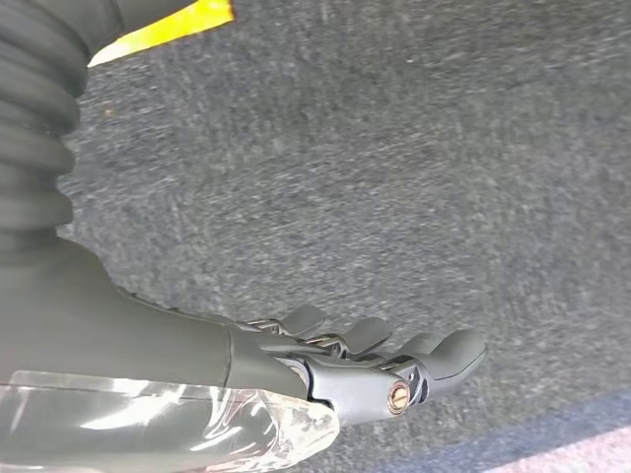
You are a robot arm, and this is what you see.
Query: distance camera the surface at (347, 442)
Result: 81 centimeters
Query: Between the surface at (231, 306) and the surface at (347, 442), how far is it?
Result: 35 centimeters
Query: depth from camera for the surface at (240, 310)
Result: 76 centimeters
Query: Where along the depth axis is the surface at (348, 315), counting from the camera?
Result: 77 centimeters
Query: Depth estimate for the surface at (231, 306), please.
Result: 76 centimeters
